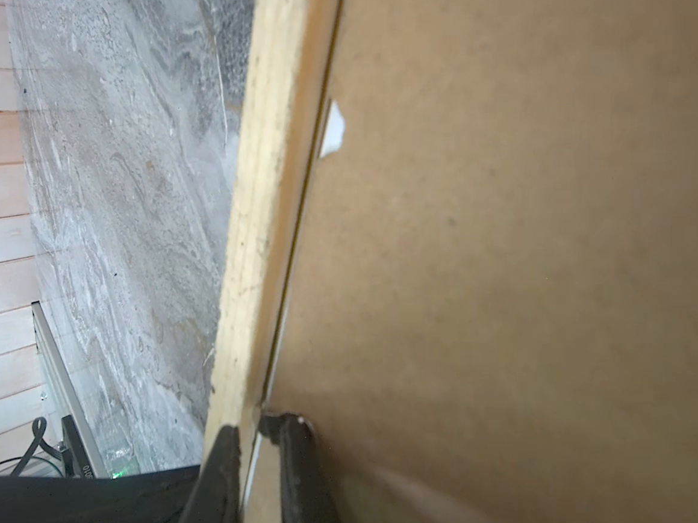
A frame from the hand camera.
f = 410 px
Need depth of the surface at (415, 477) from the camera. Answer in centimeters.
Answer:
8.0 cm
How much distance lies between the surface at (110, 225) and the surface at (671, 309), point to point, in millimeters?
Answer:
235 mm
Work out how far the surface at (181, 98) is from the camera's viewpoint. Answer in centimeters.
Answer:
13.1 cm
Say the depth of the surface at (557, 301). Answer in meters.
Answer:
0.057 m
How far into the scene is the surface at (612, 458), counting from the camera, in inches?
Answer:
2.3 in
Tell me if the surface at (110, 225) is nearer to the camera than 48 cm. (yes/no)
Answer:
yes
